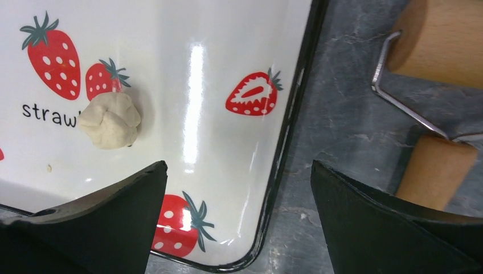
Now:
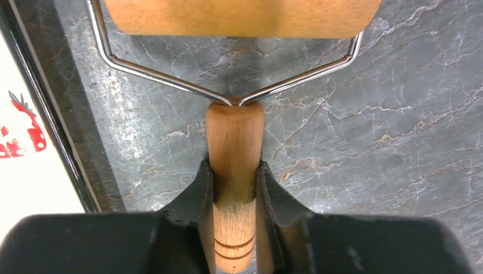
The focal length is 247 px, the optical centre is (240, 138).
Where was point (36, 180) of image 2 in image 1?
[244, 135]
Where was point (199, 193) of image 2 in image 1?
on the gripper
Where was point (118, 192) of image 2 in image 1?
[289, 167]
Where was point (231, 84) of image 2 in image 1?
[427, 111]
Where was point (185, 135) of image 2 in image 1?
[368, 139]
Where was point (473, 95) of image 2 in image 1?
out of view
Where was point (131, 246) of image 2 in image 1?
on the gripper
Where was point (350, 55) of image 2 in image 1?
out of view
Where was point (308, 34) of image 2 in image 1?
out of view
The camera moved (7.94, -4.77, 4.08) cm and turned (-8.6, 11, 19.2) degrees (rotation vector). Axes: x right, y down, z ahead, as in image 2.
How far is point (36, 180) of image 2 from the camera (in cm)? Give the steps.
Same point in image 1: (244, 135)
Lens distortion: small
Corrected for the turn = (244, 135) rotated by (8.6, -11, -19.2) degrees = (189, 105)
Disparity in x = 189 - 36 = 153 px
Pixels from centre = 189 - 240 = -51 px
Depth = (focal length * move right - pixels from centre * move ahead) / disparity = (247 * 7.94 - (-51) * 4.08) / 153 = (1961.18 - (-208.08)) / 153 = 2169.26 / 153 = 14.2 cm
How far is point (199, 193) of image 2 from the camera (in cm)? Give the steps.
Same point in image 1: it moves with the camera, so can't triangulate
Estimated depth ~ 9.4 cm
